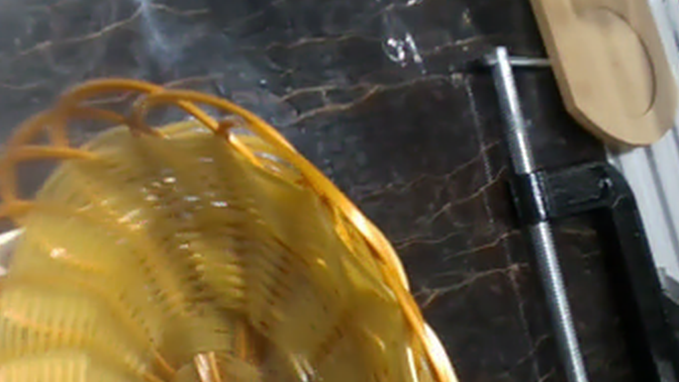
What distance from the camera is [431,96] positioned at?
0.67 m

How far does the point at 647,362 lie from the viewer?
2.375 feet

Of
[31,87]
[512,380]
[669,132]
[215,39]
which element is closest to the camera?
[31,87]

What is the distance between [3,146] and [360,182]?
23.6 centimetres

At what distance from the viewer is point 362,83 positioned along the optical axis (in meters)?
0.64

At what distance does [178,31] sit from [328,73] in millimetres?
110

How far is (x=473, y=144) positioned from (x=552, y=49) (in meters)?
0.12

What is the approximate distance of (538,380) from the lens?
67.0cm

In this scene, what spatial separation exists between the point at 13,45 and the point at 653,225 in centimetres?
54.2

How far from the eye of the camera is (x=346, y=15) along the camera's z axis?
641 mm

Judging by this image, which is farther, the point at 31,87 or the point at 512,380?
the point at 512,380

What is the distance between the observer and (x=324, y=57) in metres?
0.62

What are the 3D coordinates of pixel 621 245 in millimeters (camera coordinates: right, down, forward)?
(220, 43, 727)

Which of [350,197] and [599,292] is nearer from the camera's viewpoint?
[350,197]

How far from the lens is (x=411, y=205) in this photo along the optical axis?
0.64 metres

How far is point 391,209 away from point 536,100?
181 millimetres

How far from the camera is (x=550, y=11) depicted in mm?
748

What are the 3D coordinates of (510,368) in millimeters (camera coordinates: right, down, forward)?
(123, 128, 656)

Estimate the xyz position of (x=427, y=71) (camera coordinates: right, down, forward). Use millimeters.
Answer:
(63, -86, 674)

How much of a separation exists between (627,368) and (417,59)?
11.63 inches

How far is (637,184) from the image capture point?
2.585 ft

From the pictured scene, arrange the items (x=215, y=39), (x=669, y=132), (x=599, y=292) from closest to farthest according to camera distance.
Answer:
1. (x=215, y=39)
2. (x=599, y=292)
3. (x=669, y=132)

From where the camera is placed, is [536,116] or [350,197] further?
[536,116]
